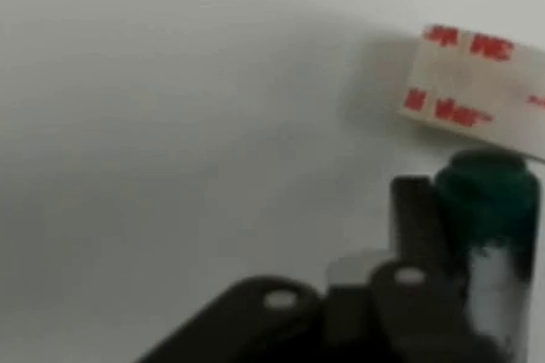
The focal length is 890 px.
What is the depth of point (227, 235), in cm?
19.0
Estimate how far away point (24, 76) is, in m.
0.18
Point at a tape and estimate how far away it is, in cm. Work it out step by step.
Location: (495, 89)
Edge pixels: (505, 146), (536, 49)
Size in the image = √((536 - 505)² + (146 - 49)²) = 102 px
True size ≈ 1.9 cm
Distance = focal length × true size / size in the image = 890 × 1.9 / 102 = 16.6 cm
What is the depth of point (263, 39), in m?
0.19
